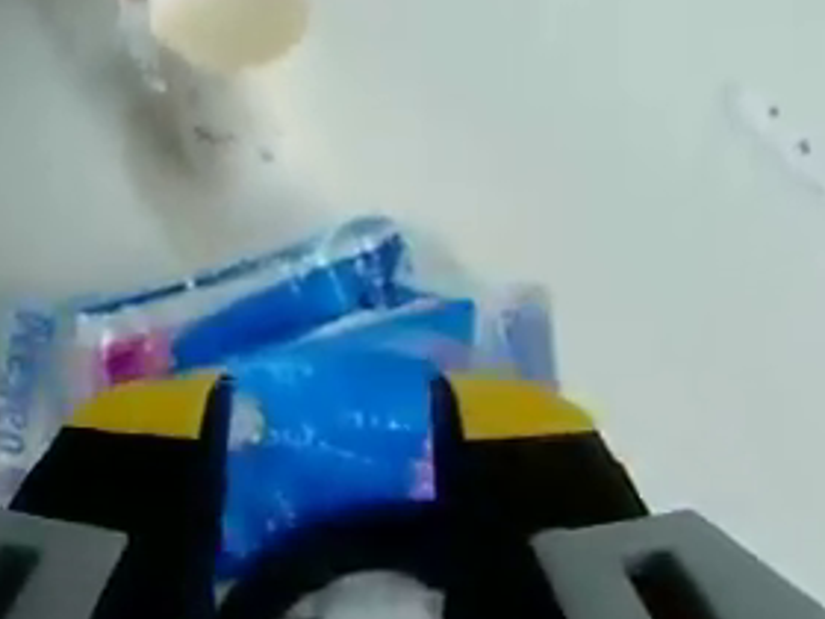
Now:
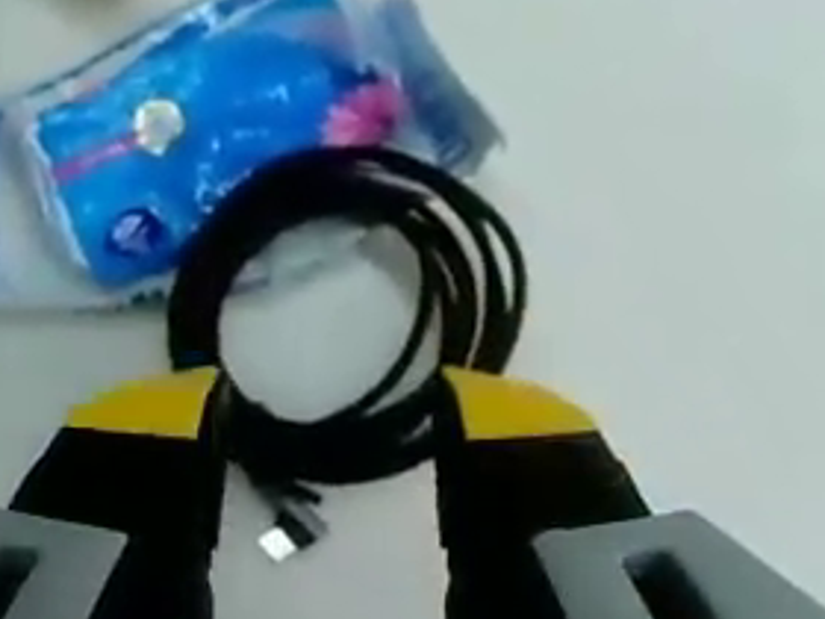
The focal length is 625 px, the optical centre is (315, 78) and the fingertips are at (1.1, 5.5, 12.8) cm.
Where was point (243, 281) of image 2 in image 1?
[291, 609]
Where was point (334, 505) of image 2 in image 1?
out of view
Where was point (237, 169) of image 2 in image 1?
[309, 491]
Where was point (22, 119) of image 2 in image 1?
[73, 340]
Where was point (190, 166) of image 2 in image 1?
[260, 472]
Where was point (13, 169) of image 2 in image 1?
[56, 404]
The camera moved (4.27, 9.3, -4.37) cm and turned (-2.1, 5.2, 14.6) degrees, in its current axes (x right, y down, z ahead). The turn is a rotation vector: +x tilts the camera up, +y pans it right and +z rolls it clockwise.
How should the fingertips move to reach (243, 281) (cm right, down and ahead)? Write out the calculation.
Same point in image 1: (291, 609)
Lens distortion: too large to triangulate
Depth by eye ≈ 19.4 cm
Right of the camera ≈ -2.4 cm
Down from the camera ≈ 6.6 cm
Offset = (right, down, depth) - fingertips = (-2.4, 6.6, 19.4) - (1.1, 5.5, 12.8) = (-3.5, 1.1, 6.6) cm
Between the fingers? no
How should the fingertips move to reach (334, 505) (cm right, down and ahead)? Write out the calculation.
Same point in image 1: out of view, so can't triangulate
Depth by eye ≈ 14.4 cm
Right of the camera ≈ 0.5 cm
Down from the camera ≈ 11.9 cm
Offset = (right, down, depth) - fingertips = (0.5, 11.9, 14.4) - (1.1, 5.5, 12.8) = (-0.6, 6.4, 1.6) cm
Between the fingers? no
